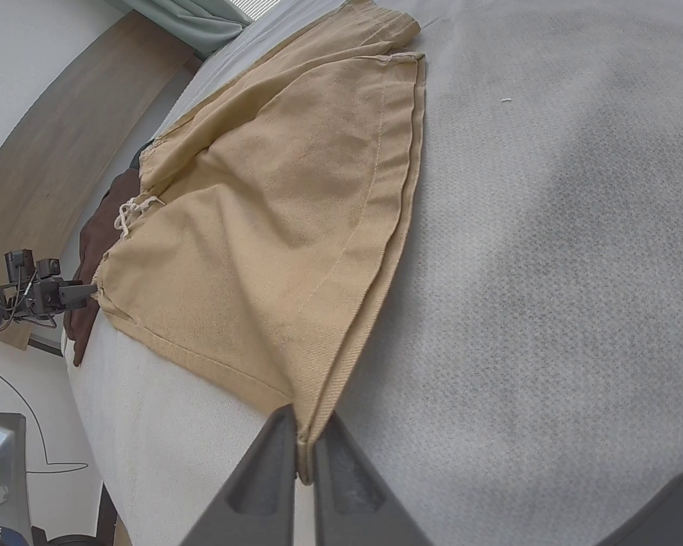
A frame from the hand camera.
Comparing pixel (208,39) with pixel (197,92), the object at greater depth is pixel (208,39).
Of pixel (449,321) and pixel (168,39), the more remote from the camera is pixel (168,39).
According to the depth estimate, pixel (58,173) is 613 mm from the camera.
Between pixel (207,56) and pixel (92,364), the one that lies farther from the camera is pixel (207,56).
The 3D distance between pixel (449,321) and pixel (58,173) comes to 1184 mm.
